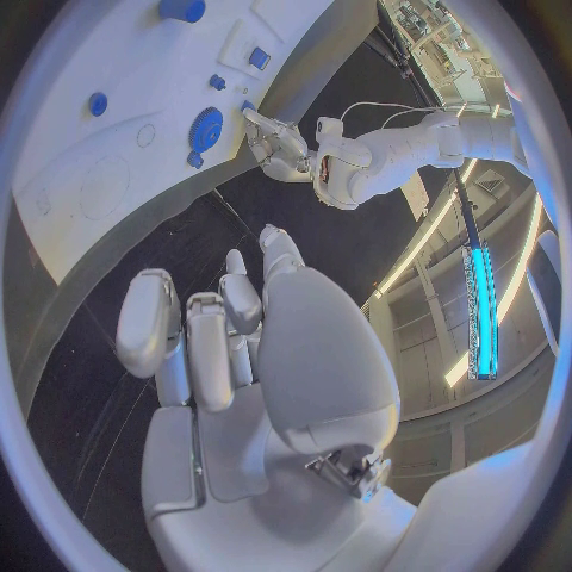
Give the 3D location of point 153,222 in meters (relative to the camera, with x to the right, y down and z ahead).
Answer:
(-0.226, -0.090, 0.222)

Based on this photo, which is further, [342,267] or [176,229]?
[342,267]

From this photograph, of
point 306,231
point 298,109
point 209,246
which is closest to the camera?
point 298,109

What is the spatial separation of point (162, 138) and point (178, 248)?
67.5 cm

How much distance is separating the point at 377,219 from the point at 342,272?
1.292 feet

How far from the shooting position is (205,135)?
0.177 m

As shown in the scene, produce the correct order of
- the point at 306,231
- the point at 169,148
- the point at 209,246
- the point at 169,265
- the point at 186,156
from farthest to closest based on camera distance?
the point at 306,231
the point at 209,246
the point at 169,265
the point at 186,156
the point at 169,148

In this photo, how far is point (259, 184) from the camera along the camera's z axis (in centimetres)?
91.3

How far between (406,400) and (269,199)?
114.12 inches

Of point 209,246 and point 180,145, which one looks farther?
point 209,246

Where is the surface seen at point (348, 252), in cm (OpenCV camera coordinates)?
(47.5, -19.0, 105.8)

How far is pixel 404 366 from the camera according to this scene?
2.164 meters

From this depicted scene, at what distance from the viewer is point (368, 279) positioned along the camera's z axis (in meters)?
1.127

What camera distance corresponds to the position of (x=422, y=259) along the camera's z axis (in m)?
2.236

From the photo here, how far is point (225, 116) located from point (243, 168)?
26.3cm

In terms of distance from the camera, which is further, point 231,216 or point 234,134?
point 231,216

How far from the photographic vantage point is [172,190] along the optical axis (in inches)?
8.67

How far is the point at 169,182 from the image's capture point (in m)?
0.202

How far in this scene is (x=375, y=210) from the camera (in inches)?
37.15

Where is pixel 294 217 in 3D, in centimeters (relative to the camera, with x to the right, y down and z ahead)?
(9.1, -34.9, 98.5)

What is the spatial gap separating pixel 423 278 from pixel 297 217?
8.179ft

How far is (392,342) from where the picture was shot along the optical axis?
226.0 centimetres

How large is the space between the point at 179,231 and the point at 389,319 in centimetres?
303.3
